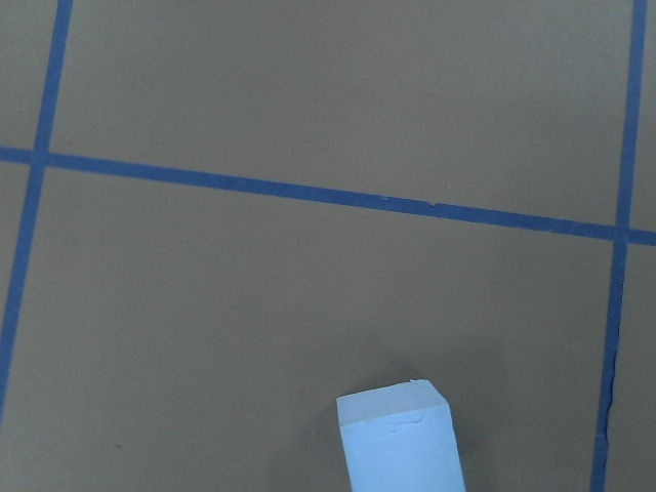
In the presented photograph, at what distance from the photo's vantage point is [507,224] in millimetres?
331

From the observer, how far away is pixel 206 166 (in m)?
0.327

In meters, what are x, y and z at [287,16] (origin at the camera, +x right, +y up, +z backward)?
(-0.028, 0.162, -0.334)

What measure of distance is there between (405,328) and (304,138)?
14.8 cm

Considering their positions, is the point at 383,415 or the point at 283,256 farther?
the point at 283,256

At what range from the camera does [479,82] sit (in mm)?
335

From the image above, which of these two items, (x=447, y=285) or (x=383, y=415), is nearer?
(x=383, y=415)

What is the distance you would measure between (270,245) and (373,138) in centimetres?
10.3

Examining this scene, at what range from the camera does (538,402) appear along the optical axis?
1.070 feet

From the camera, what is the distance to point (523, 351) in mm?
328

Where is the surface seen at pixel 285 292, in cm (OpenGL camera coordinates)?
(-2.9, -3.1, -32.5)

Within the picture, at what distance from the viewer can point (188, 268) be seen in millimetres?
324

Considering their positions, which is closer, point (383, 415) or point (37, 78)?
point (383, 415)

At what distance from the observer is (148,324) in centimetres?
32.2

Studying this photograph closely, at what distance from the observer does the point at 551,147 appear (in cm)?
33.5

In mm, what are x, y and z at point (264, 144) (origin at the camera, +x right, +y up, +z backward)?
(-44, 72, -329)

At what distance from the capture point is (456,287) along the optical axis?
32.9 cm

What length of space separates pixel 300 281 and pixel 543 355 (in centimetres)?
17.5

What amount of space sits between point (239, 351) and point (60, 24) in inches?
10.17

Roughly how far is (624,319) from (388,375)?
0.169 meters

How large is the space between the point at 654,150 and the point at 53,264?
1.396ft
